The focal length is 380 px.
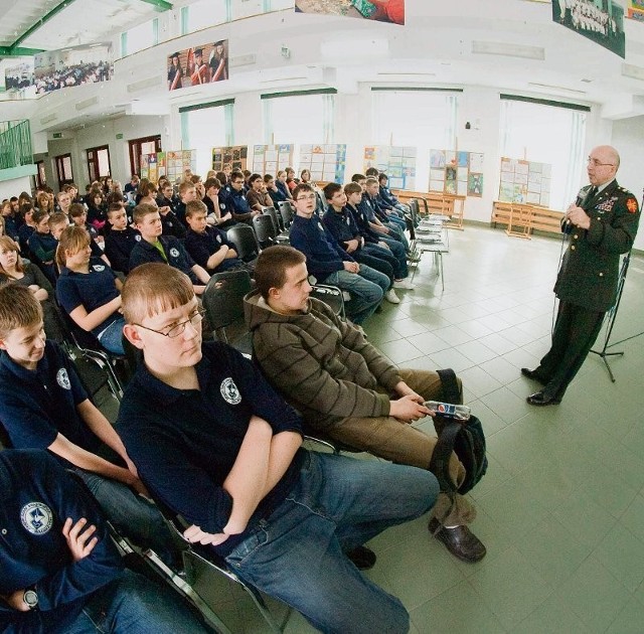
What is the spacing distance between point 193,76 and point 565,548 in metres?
8.41

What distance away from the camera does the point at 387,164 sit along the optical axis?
925 centimetres

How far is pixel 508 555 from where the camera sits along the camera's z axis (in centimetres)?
165

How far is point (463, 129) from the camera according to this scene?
27.9ft

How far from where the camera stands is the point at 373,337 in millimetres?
3537

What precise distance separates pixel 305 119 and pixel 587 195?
8781 millimetres

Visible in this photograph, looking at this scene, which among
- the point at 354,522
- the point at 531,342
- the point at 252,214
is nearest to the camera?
the point at 354,522

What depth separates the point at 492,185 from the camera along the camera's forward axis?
8664 millimetres

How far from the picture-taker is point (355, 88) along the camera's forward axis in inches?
343

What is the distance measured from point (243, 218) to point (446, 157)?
18.3 feet

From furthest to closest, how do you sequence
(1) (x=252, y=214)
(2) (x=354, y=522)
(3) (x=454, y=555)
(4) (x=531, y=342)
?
(1) (x=252, y=214) > (4) (x=531, y=342) > (3) (x=454, y=555) > (2) (x=354, y=522)

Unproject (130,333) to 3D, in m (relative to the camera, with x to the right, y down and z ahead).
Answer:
(-0.55, 0.05, 1.11)

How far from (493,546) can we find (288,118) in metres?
10.4

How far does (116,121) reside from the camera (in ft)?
45.8

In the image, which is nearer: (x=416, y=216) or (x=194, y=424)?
(x=194, y=424)

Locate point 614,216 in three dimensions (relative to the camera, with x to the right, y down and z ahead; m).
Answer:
(1.74, -0.60, 2.28)

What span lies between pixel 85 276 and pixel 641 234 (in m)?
8.32

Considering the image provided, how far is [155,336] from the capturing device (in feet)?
3.57

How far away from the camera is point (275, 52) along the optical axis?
7.02 metres

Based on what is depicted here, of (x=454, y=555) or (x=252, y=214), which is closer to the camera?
(x=454, y=555)

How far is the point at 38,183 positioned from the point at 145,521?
23353 millimetres

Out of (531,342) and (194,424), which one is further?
(531,342)

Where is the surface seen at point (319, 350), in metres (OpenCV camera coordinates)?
(-0.01, 0.15, 1.67)
